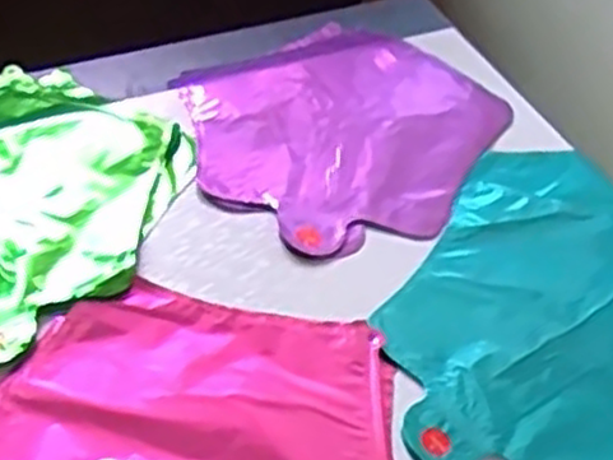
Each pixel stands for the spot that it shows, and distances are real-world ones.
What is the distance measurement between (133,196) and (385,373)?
20.1cm

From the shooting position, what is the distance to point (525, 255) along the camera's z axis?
23.18 inches

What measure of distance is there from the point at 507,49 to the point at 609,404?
0.850 metres

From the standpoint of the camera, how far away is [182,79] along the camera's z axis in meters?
0.706

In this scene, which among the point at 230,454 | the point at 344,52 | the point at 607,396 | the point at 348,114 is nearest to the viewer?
the point at 230,454

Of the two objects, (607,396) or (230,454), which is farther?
(607,396)

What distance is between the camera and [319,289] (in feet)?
1.807

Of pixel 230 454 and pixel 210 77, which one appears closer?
pixel 230 454

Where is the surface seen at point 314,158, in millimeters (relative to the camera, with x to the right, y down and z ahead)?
(5, -49, 633)

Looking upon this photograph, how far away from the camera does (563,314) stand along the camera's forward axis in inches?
21.89

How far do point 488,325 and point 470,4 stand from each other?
2.541 feet

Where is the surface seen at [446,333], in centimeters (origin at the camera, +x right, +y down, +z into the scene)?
(8.1, 6.0, 53.9)

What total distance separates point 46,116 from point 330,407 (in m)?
0.311

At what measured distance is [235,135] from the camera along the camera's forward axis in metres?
0.643

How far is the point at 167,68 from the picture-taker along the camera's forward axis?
2.361 ft

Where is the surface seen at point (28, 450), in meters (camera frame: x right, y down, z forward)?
(-0.142, 0.113, 0.451)

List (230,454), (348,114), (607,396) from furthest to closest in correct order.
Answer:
(348,114), (607,396), (230,454)

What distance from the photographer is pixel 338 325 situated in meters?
0.531

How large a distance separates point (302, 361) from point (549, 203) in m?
0.219

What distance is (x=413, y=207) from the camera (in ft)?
1.983

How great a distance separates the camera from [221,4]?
3.645 feet

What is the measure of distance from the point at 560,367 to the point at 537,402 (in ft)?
0.099
